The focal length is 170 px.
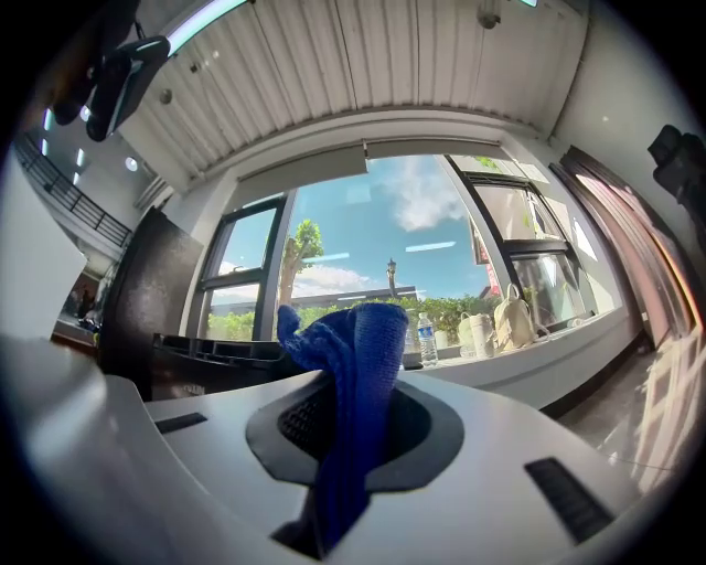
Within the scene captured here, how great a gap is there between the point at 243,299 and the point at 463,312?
5.446ft

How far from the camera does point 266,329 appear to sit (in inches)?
40.29

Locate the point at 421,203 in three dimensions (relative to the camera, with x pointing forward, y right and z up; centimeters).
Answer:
(129.6, 55.4, 69.5)

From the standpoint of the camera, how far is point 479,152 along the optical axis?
1314mm

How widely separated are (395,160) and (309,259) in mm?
1435

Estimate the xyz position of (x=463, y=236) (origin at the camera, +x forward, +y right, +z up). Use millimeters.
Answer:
(1152, 835, 375)

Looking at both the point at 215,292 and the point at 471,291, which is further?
the point at 215,292

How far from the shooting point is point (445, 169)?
4.600ft

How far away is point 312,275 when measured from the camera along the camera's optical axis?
1186mm

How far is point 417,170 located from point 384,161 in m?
0.374

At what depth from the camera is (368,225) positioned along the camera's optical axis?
1.272 m

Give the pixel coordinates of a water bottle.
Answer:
(428, 336)

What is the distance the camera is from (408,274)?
110.2cm

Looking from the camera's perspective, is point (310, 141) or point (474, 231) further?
point (310, 141)

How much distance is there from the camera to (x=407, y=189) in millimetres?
1371

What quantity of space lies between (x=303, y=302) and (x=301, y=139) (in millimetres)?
1868

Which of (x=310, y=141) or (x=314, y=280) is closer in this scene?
(x=314, y=280)

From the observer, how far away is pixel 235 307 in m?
1.207
